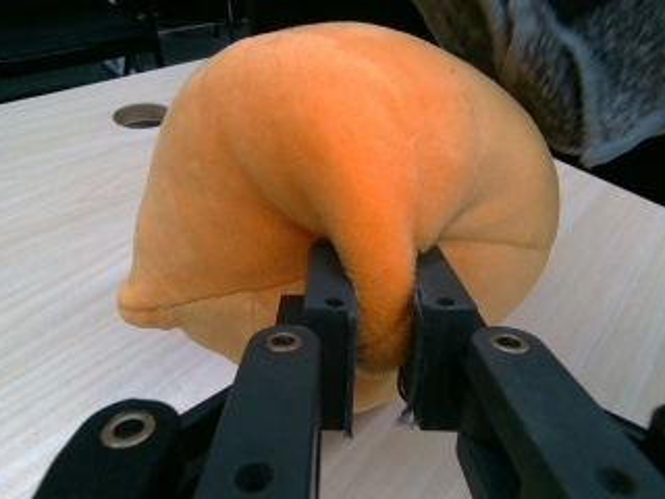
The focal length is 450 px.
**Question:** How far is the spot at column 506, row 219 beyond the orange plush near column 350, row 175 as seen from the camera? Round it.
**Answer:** around 2 cm

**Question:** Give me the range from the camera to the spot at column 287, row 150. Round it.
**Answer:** around 8 cm

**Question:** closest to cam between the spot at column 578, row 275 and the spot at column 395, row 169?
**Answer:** the spot at column 395, row 169

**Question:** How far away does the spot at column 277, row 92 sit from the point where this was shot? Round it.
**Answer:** around 8 cm

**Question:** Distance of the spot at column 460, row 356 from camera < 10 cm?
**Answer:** yes

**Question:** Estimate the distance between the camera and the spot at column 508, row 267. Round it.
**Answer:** around 11 cm

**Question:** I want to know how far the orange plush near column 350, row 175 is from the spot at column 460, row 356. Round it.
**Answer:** around 4 cm

